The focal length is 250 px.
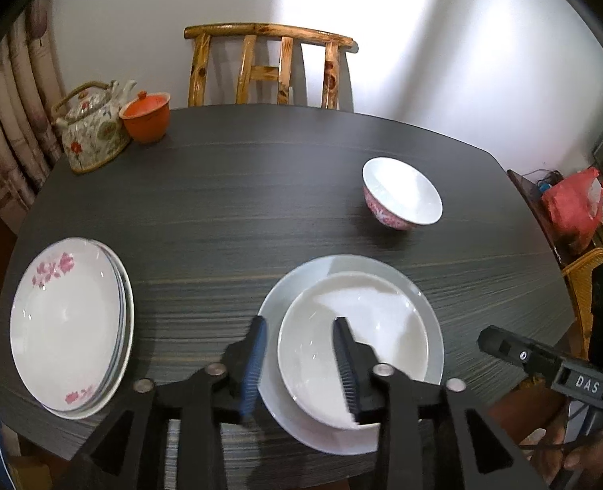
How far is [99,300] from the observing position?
17.1 cm

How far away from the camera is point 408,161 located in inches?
16.10

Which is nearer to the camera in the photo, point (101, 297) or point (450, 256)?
point (101, 297)

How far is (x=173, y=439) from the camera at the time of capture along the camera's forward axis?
13.6 centimetres

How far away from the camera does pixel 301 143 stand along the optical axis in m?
0.373

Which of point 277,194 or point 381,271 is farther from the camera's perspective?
point 277,194

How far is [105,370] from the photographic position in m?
0.121

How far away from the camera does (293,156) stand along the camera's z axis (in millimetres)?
350

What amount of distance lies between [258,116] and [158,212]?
266 millimetres

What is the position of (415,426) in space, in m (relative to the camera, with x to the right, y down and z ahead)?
(0.032, 0.049, 0.048)

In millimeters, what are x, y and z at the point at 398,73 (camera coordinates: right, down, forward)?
(275, -489, 527)

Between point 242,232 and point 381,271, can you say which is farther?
point 242,232

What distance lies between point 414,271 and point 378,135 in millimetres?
305

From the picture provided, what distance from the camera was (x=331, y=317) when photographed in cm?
16.3

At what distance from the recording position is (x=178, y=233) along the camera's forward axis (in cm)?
24.7

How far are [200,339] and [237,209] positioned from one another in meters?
0.152

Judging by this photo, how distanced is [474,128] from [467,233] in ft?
2.038

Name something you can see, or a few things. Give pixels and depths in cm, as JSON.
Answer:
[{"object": "grey plate", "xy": [433, 325], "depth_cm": 17.1}, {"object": "small bowl", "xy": [403, 197], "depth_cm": 31.6}]
